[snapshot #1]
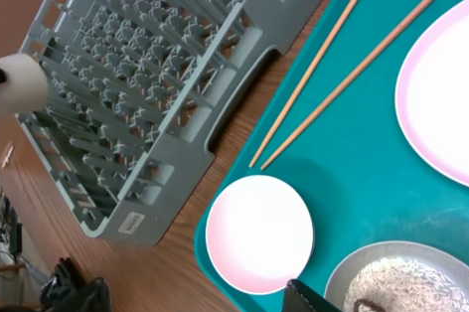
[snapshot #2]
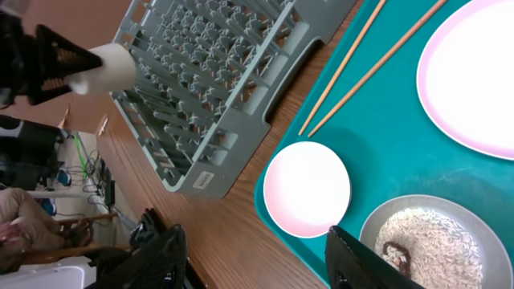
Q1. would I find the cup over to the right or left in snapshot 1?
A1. left

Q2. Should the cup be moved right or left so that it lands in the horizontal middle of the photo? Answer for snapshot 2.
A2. right

